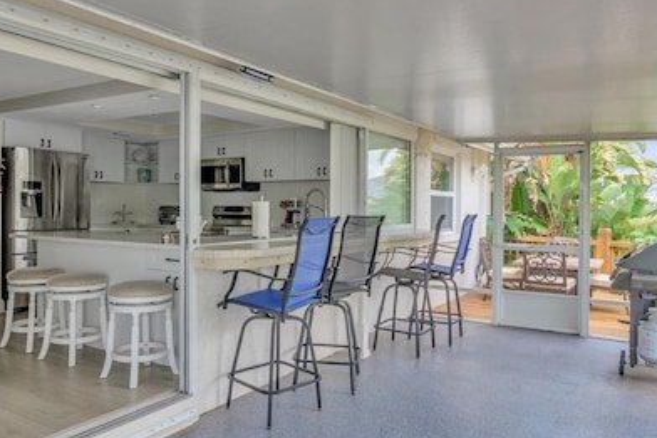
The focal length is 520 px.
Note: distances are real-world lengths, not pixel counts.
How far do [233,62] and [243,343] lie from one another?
1.90 meters

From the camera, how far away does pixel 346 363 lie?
396cm

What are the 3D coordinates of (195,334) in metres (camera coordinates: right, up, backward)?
(-0.81, -0.70, -3.16)

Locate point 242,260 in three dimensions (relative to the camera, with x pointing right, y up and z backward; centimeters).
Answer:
(-51, -24, -303)

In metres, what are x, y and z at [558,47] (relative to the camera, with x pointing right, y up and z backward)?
(1.12, 0.84, -2.54)

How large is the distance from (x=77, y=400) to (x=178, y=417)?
0.71m

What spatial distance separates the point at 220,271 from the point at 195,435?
3.07 ft

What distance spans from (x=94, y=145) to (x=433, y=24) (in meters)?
5.75

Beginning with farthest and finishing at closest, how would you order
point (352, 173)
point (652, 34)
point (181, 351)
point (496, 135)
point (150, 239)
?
point (496, 135) > point (352, 173) > point (150, 239) > point (181, 351) > point (652, 34)

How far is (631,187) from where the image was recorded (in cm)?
706

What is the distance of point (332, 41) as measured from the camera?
252cm

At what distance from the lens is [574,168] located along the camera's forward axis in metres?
5.95

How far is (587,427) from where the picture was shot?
319 centimetres

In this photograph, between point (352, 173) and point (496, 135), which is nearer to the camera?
point (352, 173)

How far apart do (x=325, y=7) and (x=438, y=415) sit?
2530 mm

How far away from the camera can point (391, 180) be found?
5685mm

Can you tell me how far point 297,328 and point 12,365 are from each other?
2.13 meters

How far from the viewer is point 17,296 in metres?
5.59

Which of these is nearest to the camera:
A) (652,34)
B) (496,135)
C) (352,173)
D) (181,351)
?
(652,34)

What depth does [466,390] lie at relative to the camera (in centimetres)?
380

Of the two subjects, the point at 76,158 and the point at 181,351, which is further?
the point at 76,158

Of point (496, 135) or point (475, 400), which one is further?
point (496, 135)

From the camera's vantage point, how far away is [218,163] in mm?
6564
